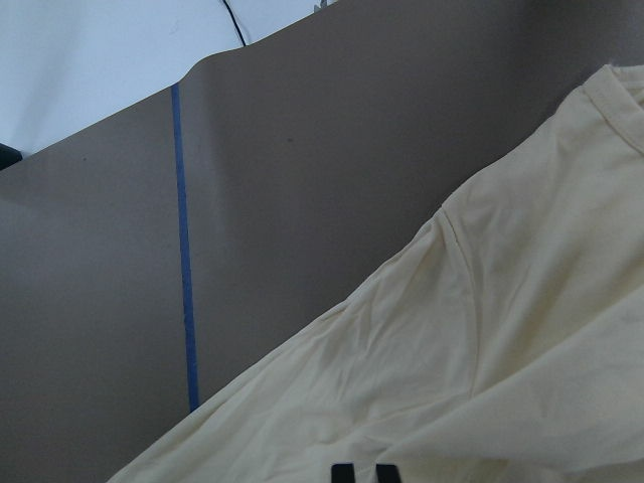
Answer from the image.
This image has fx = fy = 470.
Find the distance between the spot at pixel [214, 84] and the camera. Report lengths in m.
=> Depth: 0.454 meters.
What distance separates the spot at pixel [73, 152] from the camera (m)?
=> I'd estimate 0.526 meters.
Say the depth of the spot at pixel [292, 59]. Report lengths in m.
=> Depth: 0.419 meters.
how far away is the spot at pixel [203, 212] from the spot at pixel [406, 43]
Report lengths in m.
=> It comes to 0.225 meters.
Is the spot at pixel [493, 25] or is the spot at pixel [203, 212] the farther one from the camera?
=> That would be the spot at pixel [203, 212].
What's the depth of the spot at pixel [406, 43] in this frame (m)?
=> Depth: 0.372 meters.
